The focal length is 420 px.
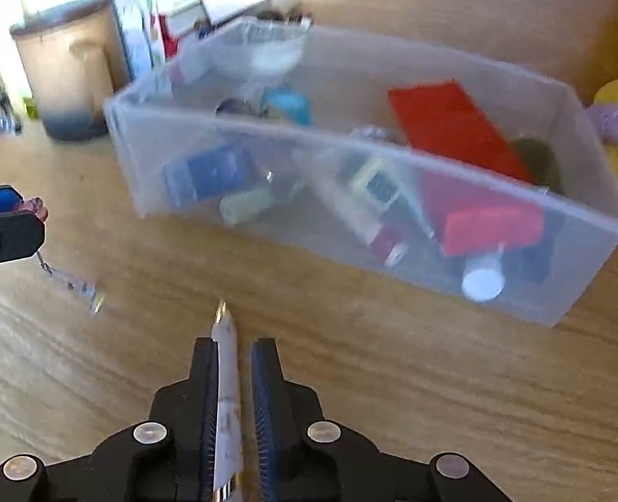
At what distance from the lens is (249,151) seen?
0.181 metres

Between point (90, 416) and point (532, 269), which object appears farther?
point (532, 269)

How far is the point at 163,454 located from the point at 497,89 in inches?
11.50

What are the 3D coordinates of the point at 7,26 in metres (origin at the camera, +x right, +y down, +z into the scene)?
(-0.264, -0.211, 0.265)

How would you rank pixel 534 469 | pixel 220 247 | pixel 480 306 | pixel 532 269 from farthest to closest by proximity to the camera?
pixel 220 247 → pixel 480 306 → pixel 532 269 → pixel 534 469

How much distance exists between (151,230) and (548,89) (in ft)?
0.928

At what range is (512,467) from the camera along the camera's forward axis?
0.466 feet

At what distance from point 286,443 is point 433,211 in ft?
0.408

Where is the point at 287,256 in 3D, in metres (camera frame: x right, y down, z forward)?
(-0.011, 0.003, 0.221)

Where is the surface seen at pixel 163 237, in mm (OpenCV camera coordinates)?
(-83, -8, 228)

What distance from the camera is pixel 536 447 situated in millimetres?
147

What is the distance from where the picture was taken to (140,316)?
18.9cm

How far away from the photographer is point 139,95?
0.202 metres

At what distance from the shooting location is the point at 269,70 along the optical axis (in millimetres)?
314

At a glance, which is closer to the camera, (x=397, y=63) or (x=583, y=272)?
(x=583, y=272)

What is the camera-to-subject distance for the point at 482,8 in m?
0.310

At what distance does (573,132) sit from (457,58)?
94 millimetres

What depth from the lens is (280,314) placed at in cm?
19.5

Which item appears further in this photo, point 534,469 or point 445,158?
point 445,158

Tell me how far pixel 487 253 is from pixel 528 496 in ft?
0.352

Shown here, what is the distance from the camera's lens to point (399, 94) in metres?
0.255

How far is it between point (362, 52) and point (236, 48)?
9.5 centimetres

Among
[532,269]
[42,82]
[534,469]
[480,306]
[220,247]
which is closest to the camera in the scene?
[534,469]
